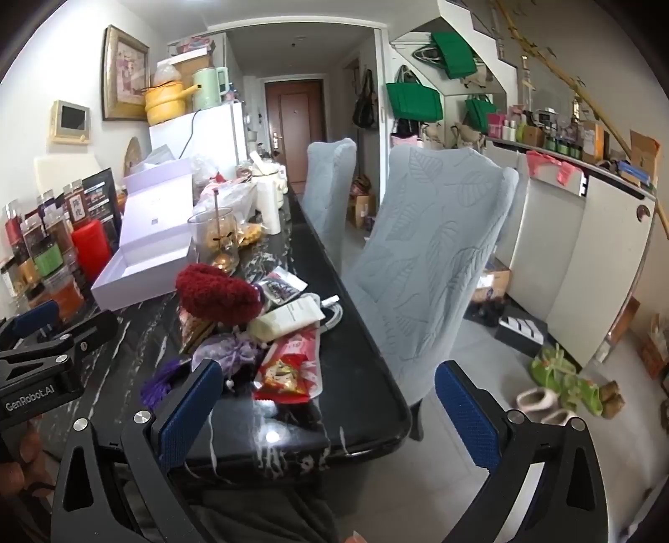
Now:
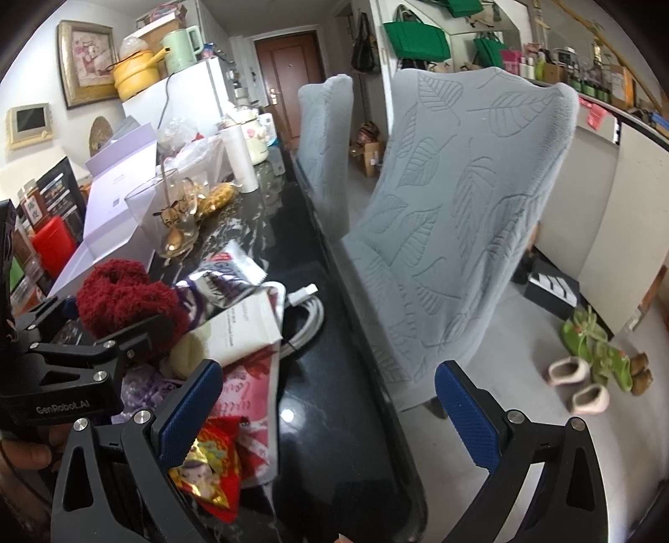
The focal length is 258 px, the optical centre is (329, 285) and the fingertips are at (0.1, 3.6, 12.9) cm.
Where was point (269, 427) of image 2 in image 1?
[317, 366]
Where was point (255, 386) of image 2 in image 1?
[308, 344]
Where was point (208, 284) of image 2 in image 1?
[270, 289]
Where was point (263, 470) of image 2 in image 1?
[313, 388]
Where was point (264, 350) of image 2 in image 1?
[311, 326]
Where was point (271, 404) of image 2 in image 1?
[317, 355]
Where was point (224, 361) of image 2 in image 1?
[289, 330]
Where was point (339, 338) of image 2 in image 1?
[352, 329]
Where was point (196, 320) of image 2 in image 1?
[260, 311]
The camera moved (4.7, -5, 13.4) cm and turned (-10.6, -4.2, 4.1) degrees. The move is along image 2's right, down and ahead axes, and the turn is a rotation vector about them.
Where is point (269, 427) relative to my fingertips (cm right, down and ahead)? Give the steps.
Same point in image 1: (317, 366)
Lens distortion: too large to triangulate
Depth ≈ 13.6 cm
Right of the camera ≈ -3.6 cm
Down from the camera ≈ 8.6 cm
From the fingertips = (right, down, depth) − fingertips = (-3.6, 8.6, 13.6) − (0.1, 3.6, 12.9) = (-3.7, 5.0, 0.7) cm
Would the fingertips close on that exact spot? no
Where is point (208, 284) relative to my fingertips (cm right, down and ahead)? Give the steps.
Same point in image 1: (270, 289)
Lens distortion: too large to triangulate
Depth ≈ 18.8 cm
Right of the camera ≈ -9.5 cm
Down from the camera ≈ 0.0 cm
From the fingertips = (right, down, depth) − fingertips = (-9.5, 0.0, 18.8) − (0.1, 3.6, 12.9) = (-9.6, -3.6, 5.9) cm
Would the fingertips close on that exact spot? no
